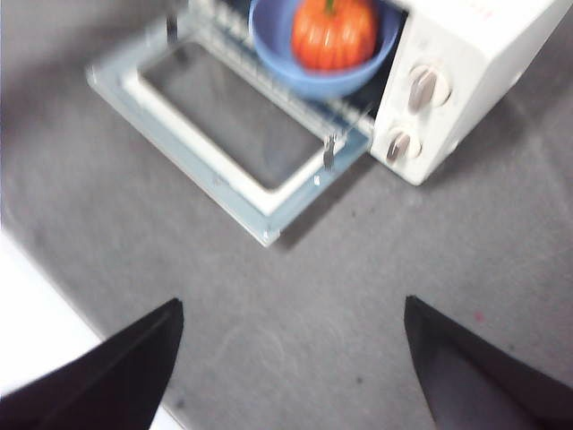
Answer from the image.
Left of the end effector or right of it, where's the pumpkin at <333, 33>? Format: JSON -> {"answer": "right"}
Left of the end effector or right of it, where's the bowl at <312, 86>? Format: JSON -> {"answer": "right"}
wrist cam: the pumpkin at <333, 33> above or below the jaws' center line, how far
I need it in centimetres. Format: JSON Positive means down. -> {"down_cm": -9.1}
Would you say the end effector should go up or down, in its camera view, to point directly at the bowl at <312, 86>? Format: JSON -> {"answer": "up"}
What distance is the pumpkin at <333, 33> from the camera at? I need it in centimetres. Format: JSON -> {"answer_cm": 35.5}
